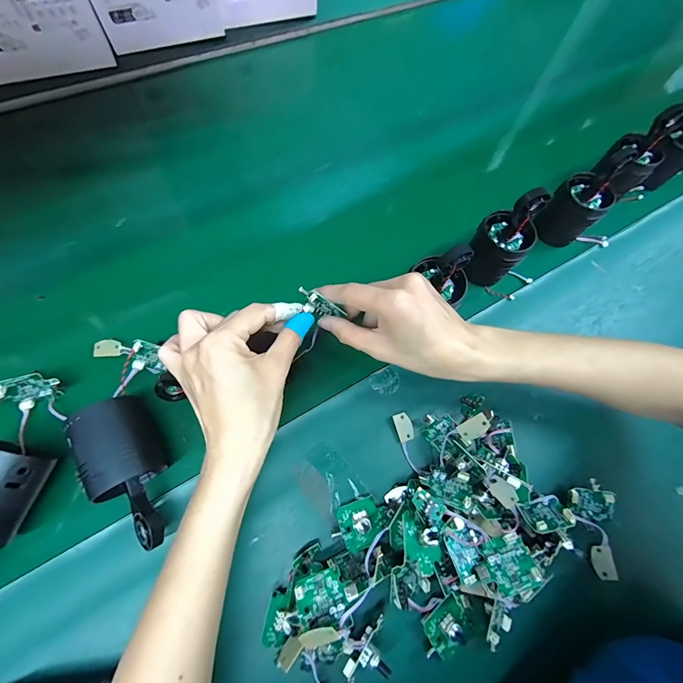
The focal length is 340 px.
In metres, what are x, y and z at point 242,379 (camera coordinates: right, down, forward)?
(-0.064, 0.024, 0.217)

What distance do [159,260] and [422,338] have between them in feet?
2.425

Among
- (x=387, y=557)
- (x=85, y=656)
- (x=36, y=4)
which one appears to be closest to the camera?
(x=387, y=557)

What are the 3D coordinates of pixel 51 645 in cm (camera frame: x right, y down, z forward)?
(-25.4, 26.6, 29.7)

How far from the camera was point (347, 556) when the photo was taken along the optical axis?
0.912 feet

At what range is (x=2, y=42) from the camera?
38.5cm

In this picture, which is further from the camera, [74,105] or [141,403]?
[74,105]

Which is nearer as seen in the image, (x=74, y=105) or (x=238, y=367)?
(x=238, y=367)

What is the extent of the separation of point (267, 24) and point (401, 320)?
0.549m

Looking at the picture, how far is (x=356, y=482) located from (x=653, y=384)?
0.250m

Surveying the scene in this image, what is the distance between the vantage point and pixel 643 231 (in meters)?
0.423

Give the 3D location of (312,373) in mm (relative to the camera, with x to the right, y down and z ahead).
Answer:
(-30, 33, 351)

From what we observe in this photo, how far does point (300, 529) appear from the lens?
29.3 cm

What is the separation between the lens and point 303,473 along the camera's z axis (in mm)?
305

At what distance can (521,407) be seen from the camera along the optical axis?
13.48 inches

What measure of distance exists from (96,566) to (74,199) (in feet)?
1.932

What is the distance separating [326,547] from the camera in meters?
0.285

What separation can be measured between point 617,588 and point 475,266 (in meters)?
0.335

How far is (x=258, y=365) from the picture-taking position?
23.1 cm

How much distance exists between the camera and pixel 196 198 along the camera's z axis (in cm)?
73.7

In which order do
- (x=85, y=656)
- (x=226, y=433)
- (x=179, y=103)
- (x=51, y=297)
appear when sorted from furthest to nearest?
(x=51, y=297) > (x=179, y=103) > (x=85, y=656) > (x=226, y=433)

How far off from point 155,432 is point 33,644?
205 mm
